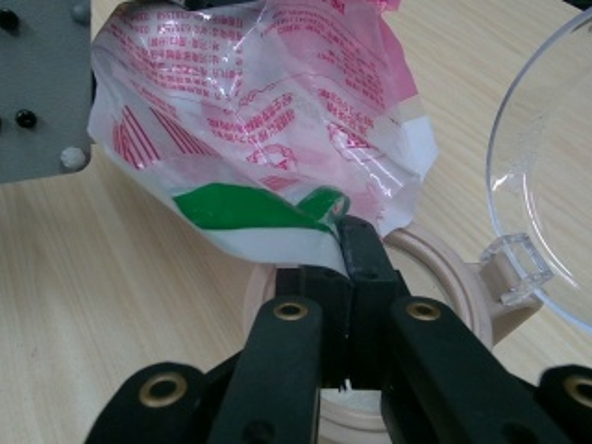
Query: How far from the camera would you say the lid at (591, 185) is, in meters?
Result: It's about 0.275 m away.
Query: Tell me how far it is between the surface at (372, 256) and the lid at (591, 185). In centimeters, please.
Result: approx 26.8 cm
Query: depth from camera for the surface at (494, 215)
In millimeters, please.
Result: Depth: 130 mm.
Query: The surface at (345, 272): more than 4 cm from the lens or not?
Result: yes
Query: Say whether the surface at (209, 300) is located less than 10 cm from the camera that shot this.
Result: no
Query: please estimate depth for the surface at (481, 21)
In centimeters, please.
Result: It's about 39.2 cm away.
